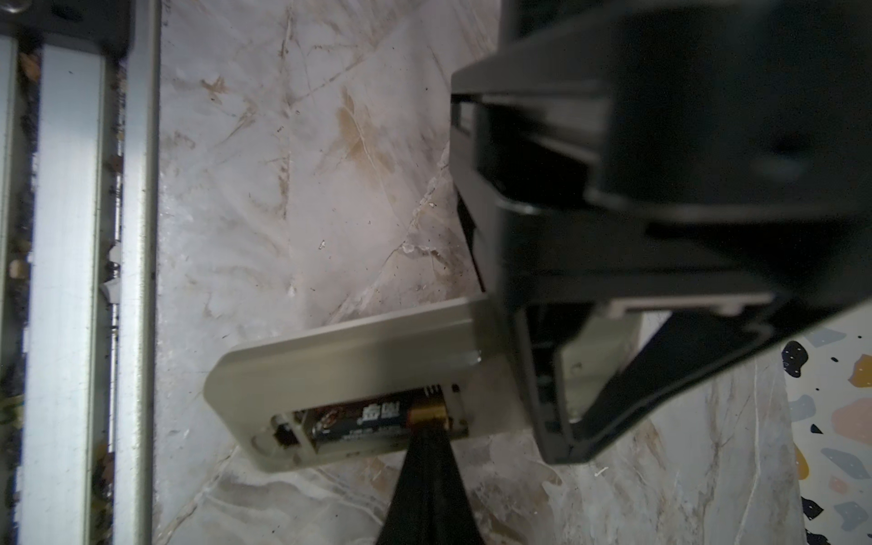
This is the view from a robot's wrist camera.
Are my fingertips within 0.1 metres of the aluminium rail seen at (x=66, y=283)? nope
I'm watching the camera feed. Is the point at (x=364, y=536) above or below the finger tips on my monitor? below
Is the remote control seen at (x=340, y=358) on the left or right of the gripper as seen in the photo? left
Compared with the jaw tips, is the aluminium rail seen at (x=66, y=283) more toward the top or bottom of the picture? top
